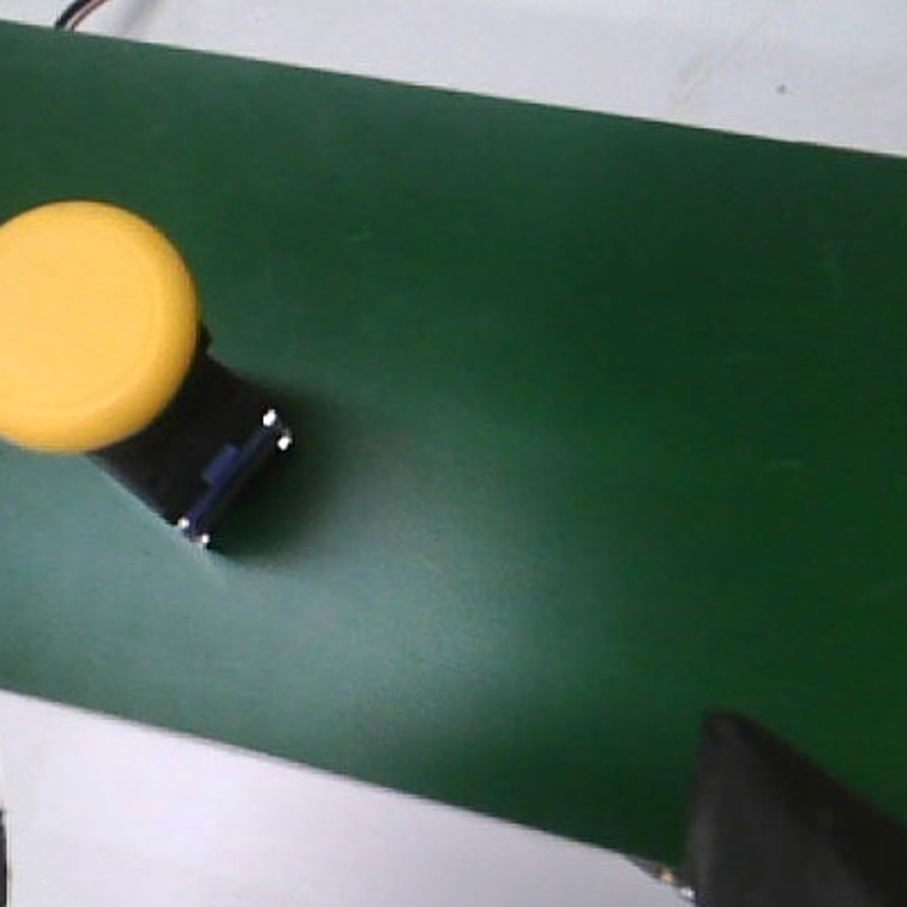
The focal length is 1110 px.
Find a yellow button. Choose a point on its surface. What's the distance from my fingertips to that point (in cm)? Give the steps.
Where the fingertips would meet: pixel (369, 807), depth ≈ 11.7 cm
Yellow button: pixel (70, 316), depth ≈ 15.4 cm
Ahead = object depth − fingertip depth = 15.4 − 11.7 = 3.7 cm
Right of the fingertips ≈ -4.0 cm
Down from the fingertips ≈ -5.8 cm
Distance = √(ahead² + right² + down²) = √(3.7² + (-4.0)² + (-5.8)²) = 8.0 cm
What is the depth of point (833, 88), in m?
0.310
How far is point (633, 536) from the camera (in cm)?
22.1
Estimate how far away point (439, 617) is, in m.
0.221
